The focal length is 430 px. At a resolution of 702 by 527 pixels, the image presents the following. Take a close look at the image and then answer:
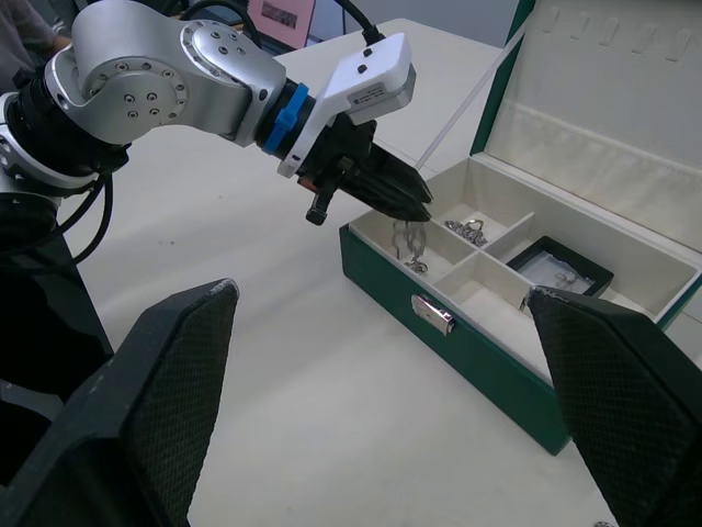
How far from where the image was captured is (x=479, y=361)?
29.1 centimetres

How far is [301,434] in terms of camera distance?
0.299 metres

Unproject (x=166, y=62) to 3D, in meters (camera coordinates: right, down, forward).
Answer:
(-0.100, -0.108, 0.227)

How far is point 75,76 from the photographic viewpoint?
237mm

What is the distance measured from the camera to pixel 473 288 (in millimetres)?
373

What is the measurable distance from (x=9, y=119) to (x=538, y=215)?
1.310ft

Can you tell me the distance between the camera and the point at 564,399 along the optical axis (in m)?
0.089

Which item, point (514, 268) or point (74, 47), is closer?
point (74, 47)

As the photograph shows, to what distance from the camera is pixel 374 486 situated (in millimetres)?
271

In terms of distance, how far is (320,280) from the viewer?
40.0 centimetres

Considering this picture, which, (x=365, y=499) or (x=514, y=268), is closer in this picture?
(x=365, y=499)

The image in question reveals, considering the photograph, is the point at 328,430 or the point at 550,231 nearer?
the point at 328,430

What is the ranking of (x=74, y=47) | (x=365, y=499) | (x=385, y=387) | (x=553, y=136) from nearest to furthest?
(x=74, y=47)
(x=365, y=499)
(x=385, y=387)
(x=553, y=136)

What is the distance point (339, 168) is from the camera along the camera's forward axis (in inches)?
11.40

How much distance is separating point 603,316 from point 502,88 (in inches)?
14.89

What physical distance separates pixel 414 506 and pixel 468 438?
0.058 m

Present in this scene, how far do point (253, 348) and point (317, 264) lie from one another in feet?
0.344

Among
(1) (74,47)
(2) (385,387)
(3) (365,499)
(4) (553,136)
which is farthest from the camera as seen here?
(4) (553,136)

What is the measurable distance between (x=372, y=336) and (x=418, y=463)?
106 mm

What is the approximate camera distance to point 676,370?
0.210 feet

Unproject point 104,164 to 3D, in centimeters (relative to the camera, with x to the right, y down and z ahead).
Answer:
(-15.4, -6.1, 26.4)

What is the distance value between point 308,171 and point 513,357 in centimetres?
17.9

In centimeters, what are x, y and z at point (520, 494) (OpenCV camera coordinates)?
(10.4, 14.3, 26.2)
